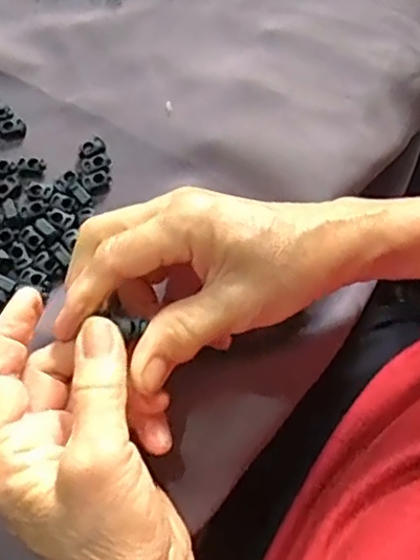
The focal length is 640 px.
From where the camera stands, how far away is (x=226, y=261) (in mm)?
271

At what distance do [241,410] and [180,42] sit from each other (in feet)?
0.692

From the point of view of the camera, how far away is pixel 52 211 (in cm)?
34.2

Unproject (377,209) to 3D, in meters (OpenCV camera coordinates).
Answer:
(0.078, -0.033, 0.296)

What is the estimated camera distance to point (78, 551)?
24.4 centimetres

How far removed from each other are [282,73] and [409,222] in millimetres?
125

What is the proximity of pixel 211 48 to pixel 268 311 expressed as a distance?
0.176 meters

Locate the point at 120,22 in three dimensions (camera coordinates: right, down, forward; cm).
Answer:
(-5.6, -15.9, 37.8)

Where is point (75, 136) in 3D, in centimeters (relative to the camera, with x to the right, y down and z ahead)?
(-7.6, -8.1, 35.7)

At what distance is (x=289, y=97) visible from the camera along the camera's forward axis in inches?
13.96

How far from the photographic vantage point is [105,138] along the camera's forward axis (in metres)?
0.356

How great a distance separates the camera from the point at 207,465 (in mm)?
313

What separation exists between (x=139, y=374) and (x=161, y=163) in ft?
0.416

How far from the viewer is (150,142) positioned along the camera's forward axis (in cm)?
35.3

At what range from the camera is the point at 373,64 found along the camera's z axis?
36.4 centimetres

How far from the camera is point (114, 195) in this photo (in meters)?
0.347
